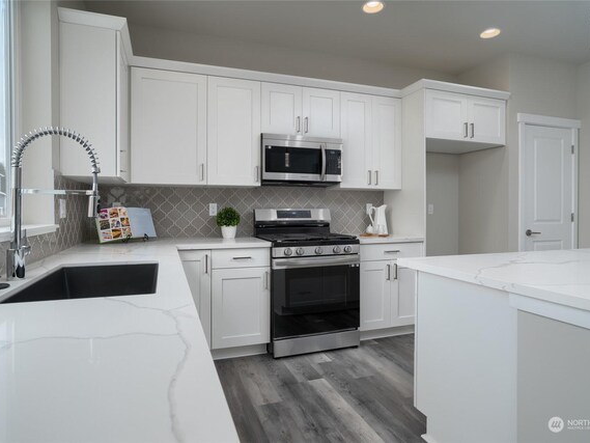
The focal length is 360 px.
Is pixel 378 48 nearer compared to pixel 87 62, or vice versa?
pixel 87 62

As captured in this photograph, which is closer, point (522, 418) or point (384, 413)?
point (522, 418)

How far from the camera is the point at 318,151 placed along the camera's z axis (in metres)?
3.10

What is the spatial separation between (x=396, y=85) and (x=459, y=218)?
1.65 metres

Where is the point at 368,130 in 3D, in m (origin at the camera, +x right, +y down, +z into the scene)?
(0.69, -0.85, 3.37)

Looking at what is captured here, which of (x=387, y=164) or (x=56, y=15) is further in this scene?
(x=387, y=164)

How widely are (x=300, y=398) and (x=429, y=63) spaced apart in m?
3.48

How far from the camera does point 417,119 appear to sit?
328 cm

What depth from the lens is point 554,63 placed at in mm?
3752

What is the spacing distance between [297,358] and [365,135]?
205 centimetres

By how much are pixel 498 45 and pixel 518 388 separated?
3.32m

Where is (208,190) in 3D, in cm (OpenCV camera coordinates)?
(-76, -27, 317)

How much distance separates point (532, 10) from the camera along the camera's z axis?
2836 millimetres

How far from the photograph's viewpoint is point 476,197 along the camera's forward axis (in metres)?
3.89

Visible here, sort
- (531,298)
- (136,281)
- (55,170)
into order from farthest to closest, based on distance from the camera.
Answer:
(55,170) > (136,281) > (531,298)

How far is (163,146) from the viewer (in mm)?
2744

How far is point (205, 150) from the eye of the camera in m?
2.86

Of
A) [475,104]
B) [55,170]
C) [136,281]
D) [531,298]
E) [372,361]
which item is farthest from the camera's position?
[475,104]

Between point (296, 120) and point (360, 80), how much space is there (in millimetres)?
1083

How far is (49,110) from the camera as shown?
199 cm

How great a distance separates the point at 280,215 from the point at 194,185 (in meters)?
0.83

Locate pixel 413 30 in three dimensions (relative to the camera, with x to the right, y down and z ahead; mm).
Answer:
(1021, -1648, 3108)

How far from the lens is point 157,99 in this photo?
2.72 metres
